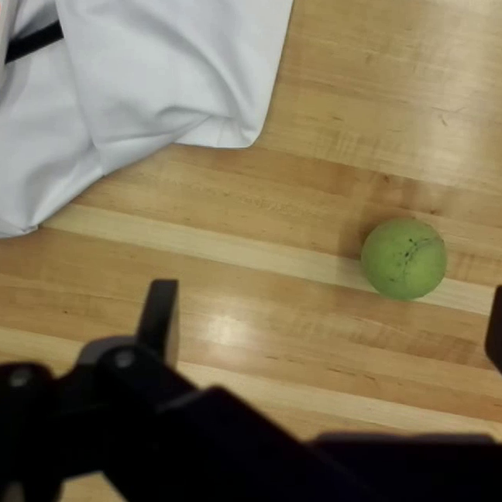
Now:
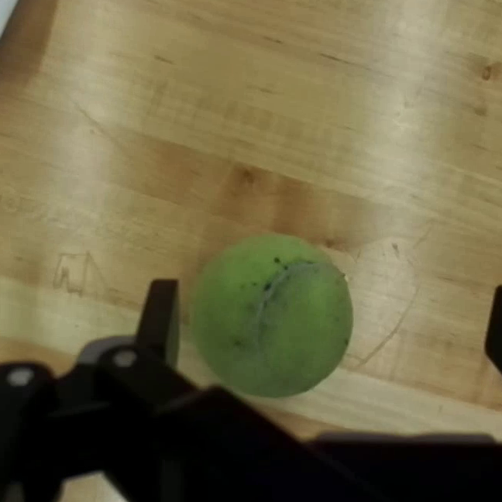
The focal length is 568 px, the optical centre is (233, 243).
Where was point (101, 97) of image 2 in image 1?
[303, 142]
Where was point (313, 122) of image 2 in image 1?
[424, 146]
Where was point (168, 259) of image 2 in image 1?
[342, 226]
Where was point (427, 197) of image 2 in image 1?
[490, 183]
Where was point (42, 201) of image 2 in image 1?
[274, 200]
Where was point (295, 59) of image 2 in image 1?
[415, 111]
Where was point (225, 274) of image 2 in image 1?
[382, 245]
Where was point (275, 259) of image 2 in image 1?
[409, 239]
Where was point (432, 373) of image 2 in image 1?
[488, 277]
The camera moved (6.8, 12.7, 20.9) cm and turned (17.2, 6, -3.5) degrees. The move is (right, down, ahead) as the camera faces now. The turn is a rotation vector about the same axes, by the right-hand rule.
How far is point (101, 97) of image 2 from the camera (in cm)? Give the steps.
Same point in image 1: (303, 142)
Lens distortion: small
Corrected for the turn = (303, 142) rotated by (-17.2, -6, 3.5) degrees = (243, 317)
Disparity in y = 317 - 97 = 220 px
Pixels from centre = 317 - 243 = 74 px
Depth = (focal length * move down - pixels from centre * move ahead) / disparity = (568 * 12.7 - 74 * 20.9) / 220 = (7213.6 - 1546.6) / 220 = 5667 / 220 = 25.8 cm
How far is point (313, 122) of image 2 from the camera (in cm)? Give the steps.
Same point in image 1: (424, 146)
Lens distortion: small
Corrected for the turn = (424, 146) rotated by (-17.2, -6, 3.5) degrees = (359, 328)
Disparity in y = 328 - 122 = 206 px
Pixels from centre = 328 - 243 = 85 px
Depth = (focal length * move down - pixels from centre * move ahead) / disparity = (568 * 12.7 - 85 * 20.9) / 206 = (7213.6 - 1776.5) / 206 = 5437.1 / 206 = 26.4 cm
